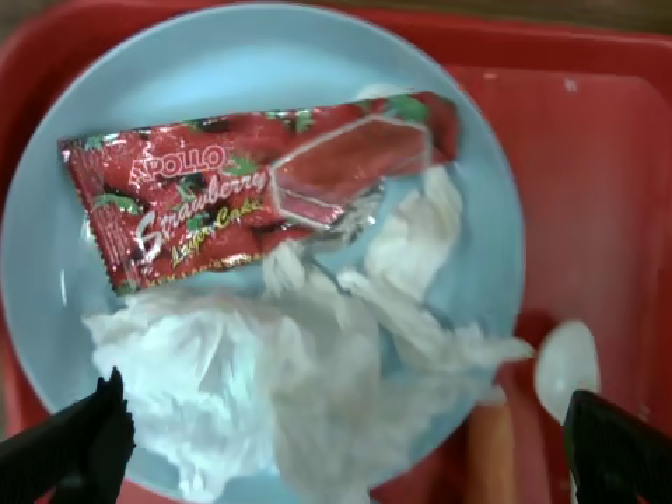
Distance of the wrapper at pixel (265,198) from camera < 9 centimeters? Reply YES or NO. NO
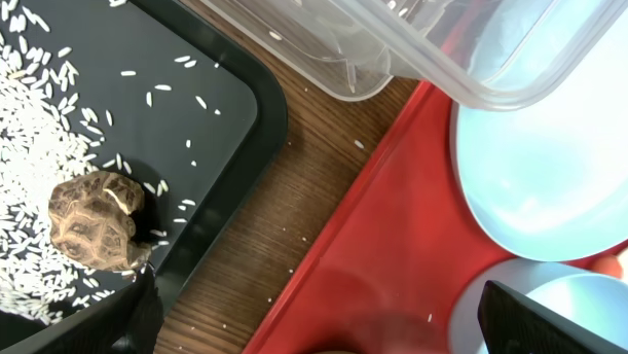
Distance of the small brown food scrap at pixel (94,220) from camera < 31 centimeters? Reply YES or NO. YES
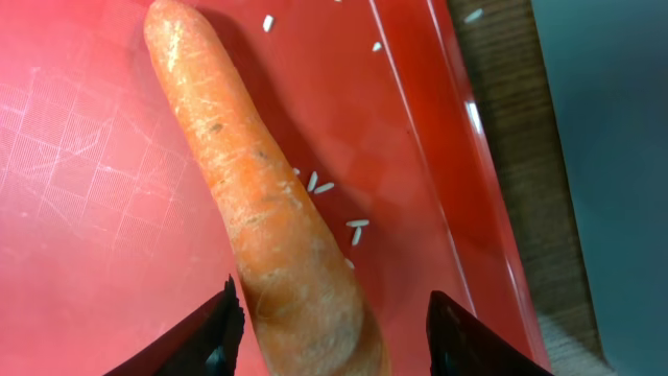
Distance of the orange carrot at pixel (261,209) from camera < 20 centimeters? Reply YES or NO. YES
